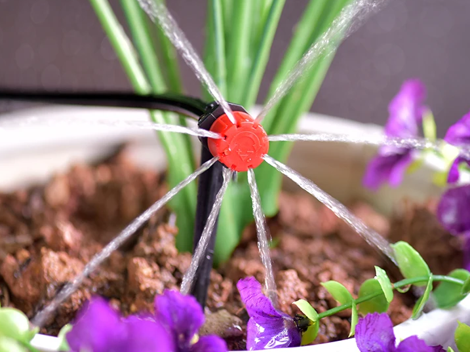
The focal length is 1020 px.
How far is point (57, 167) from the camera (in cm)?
41.1
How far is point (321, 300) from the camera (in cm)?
30.3
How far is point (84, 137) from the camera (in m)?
0.414
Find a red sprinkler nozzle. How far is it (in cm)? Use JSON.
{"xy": [238, 141], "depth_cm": 27.0}
